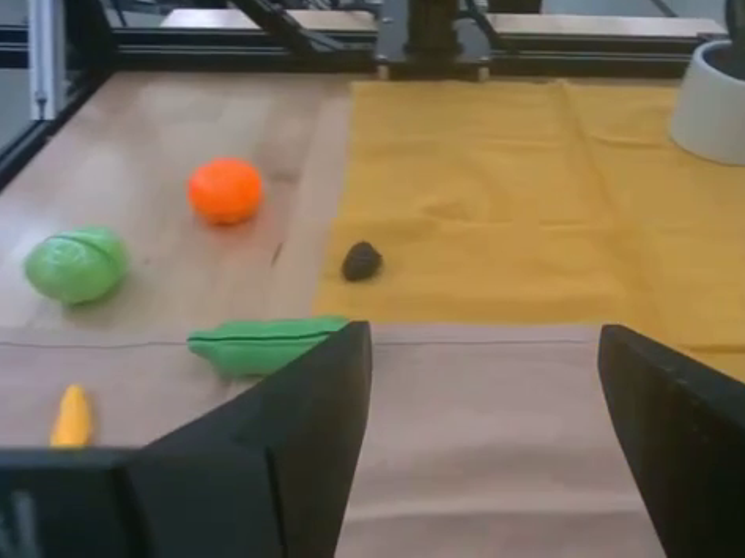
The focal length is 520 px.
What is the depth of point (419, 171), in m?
0.435
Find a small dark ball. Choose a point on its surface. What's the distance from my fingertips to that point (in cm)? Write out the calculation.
Where the fingertips would meet: at (483, 359), depth ~ 10.9 cm
Small dark ball: at (363, 264), depth ~ 33.8 cm
Forward = object depth - fingertip depth = 33.8 - 10.9 = 22.9 cm
Right of the fingertips ~ -5.7 cm
Down from the fingertips ~ -2.4 cm
Straight-line distance = sqrt(forward**2 + right**2 + down**2) = sqrt(22.9**2 + (-5.7)**2 + (-2.4)**2) = 23.7 cm
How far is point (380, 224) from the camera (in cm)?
38.3
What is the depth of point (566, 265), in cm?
35.9
